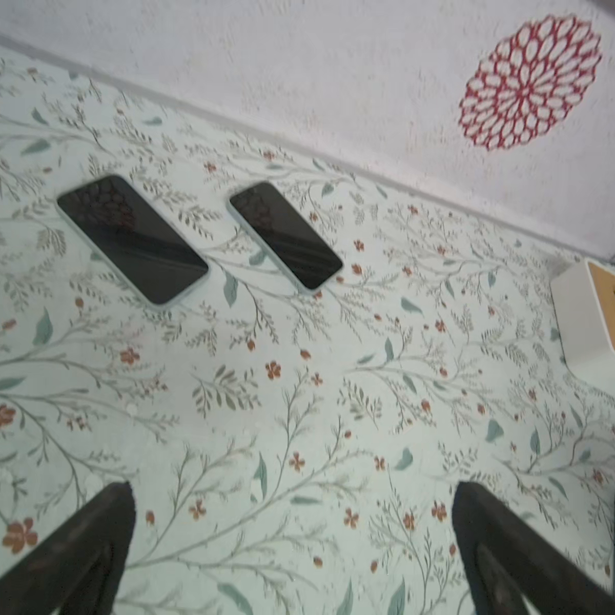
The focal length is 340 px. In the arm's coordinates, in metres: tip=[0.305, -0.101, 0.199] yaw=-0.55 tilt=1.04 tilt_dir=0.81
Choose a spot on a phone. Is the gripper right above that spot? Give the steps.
Phone: pixel (266, 214)
Spot straight below the gripper: (198, 517)
Offset right in the image ~ 0.041 m
Offset up in the image ~ 0.293 m
Image right, in the arm's axes = (cos(yaw), sin(yaw)) = (cos(-0.55), sin(-0.55)) = (0.853, -0.523)
Image up, in the arm's axes = (-sin(yaw), cos(yaw)) = (0.523, 0.853)
Move = offset right * image right + offset up * image up = 0.041 * (0.853, -0.523) + 0.293 * (0.523, 0.853) = (0.188, 0.228) m
Target = tip + move = (0.305, -0.101) + (0.188, 0.228) = (0.493, 0.127) m
Distance to move = sqrt(0.188**2 + 0.228**2) = 0.296 m
Lined up (within 0.02 m)? 0.296 >= 0.02, so no
